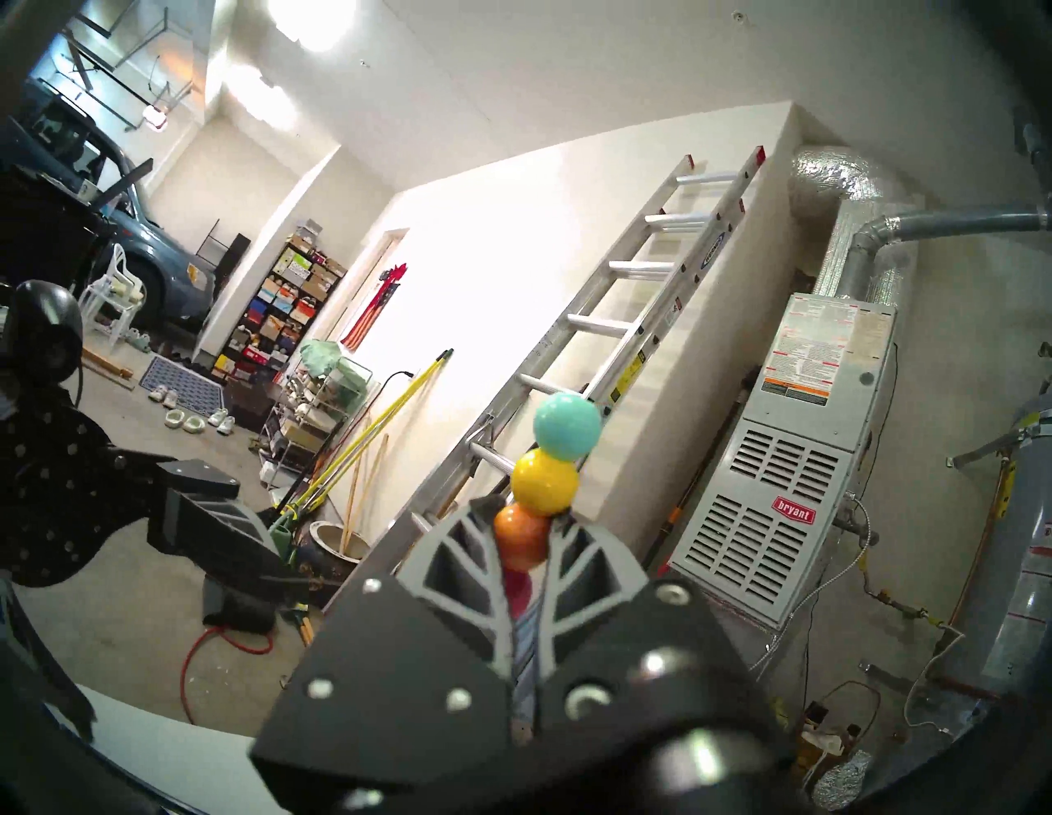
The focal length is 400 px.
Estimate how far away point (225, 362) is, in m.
4.470
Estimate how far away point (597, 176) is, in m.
2.323
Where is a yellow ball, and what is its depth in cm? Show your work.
Location: (544, 481)
Edges: (513, 470), (574, 497)
Size in pixels = √((574 - 513)² + (497 - 470)²) = 67 px
True size ≈ 1.7 cm
Depth = focal length · true size / size in pixels = 400 · 1.7 / 67 = 10.1 cm
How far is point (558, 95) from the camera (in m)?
2.425
